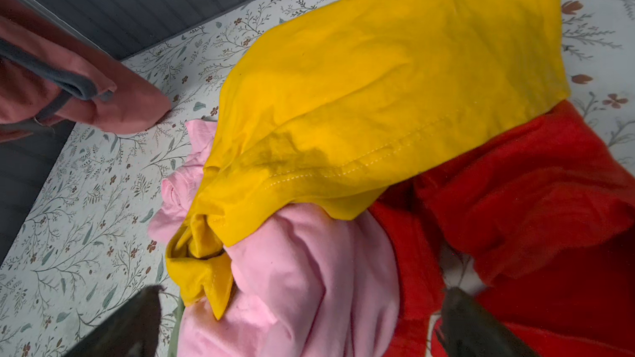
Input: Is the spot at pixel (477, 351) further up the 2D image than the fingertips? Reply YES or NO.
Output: NO.
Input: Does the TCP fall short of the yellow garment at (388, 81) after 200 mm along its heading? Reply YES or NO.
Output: NO.
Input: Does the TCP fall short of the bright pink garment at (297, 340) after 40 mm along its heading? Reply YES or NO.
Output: NO.
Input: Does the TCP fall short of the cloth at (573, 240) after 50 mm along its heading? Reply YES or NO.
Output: NO.
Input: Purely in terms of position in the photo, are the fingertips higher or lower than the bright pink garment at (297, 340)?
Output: Higher.
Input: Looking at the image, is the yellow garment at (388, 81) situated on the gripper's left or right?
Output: Right.
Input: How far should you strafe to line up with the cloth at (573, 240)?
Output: 119 mm to the right.
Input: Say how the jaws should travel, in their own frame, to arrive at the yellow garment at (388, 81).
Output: 53 mm to the right; 41 mm up; 103 mm forward.
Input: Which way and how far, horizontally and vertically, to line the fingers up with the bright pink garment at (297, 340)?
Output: 0 mm to the left; 52 mm down.
